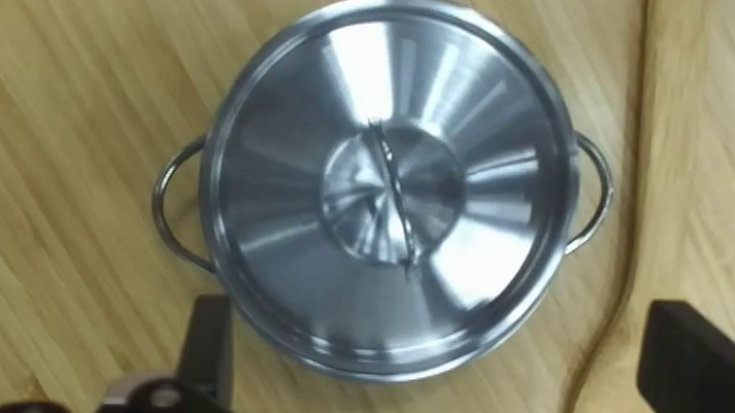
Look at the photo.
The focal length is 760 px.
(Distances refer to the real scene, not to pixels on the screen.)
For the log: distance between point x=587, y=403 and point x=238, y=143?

Best guess: 19 cm.

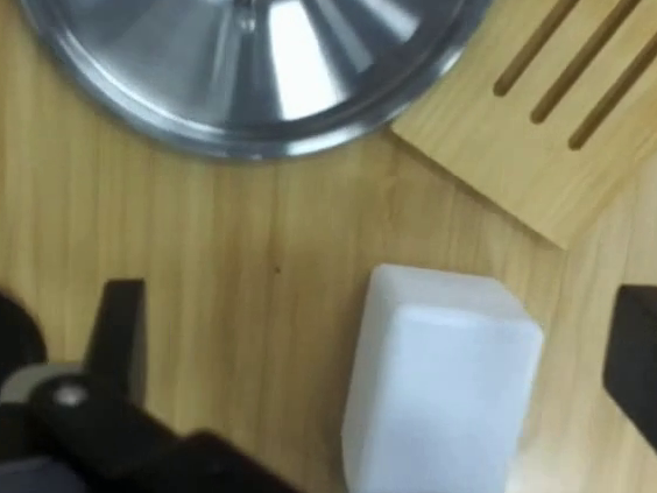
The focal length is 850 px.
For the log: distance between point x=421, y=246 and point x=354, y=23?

Best guess: 6 cm.

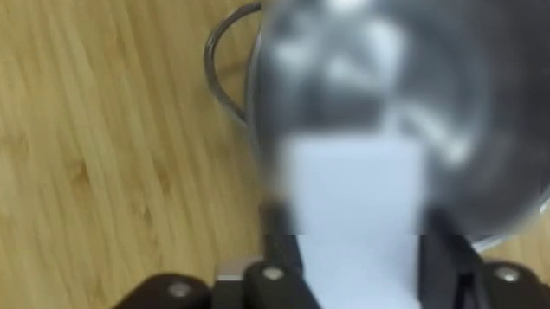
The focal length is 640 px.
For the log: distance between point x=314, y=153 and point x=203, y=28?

Best guess: 14 cm.

